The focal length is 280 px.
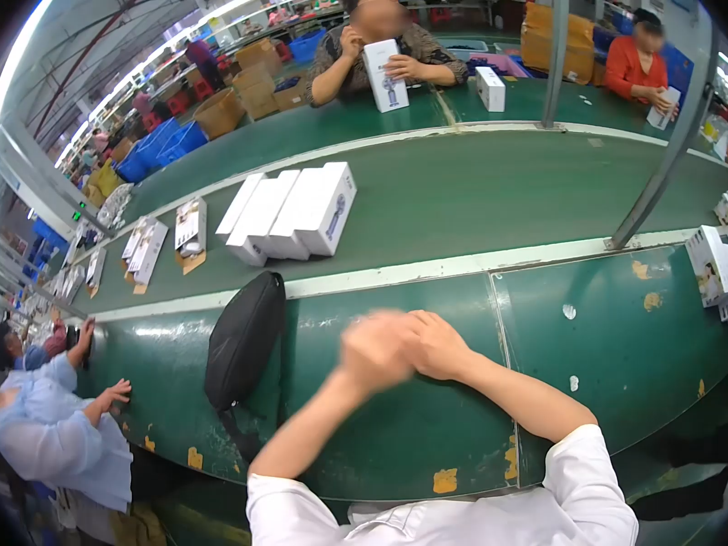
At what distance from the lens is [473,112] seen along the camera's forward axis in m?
0.855

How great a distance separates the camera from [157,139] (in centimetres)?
275.4

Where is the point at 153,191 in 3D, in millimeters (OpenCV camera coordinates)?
(-1125, -440, 1139)

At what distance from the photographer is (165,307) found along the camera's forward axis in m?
0.664

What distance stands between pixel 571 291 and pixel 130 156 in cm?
495.1

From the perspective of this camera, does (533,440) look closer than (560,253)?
Yes

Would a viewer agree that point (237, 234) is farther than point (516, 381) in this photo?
Yes

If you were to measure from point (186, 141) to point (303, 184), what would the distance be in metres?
2.871

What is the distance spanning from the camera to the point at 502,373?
37.5cm

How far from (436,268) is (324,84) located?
2.445 feet

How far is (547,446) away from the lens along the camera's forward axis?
317mm

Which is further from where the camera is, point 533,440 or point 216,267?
point 216,267

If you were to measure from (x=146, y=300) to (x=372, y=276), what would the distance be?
74.8 centimetres

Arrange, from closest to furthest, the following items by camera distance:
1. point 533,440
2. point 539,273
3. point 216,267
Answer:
point 533,440
point 539,273
point 216,267

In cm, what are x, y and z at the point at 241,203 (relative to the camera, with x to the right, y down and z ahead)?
(-29.9, -17.1, 62.6)

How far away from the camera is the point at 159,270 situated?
2.515 feet

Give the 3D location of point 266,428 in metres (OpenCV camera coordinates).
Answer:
(-0.191, 0.301, 0.462)

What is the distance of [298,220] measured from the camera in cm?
54.7

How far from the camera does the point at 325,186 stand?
575 millimetres

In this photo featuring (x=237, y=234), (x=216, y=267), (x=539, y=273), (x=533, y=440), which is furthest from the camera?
(x=216, y=267)

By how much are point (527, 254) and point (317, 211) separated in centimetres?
43.3

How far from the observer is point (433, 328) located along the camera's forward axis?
0.435 metres

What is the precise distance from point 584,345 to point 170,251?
3.785 feet
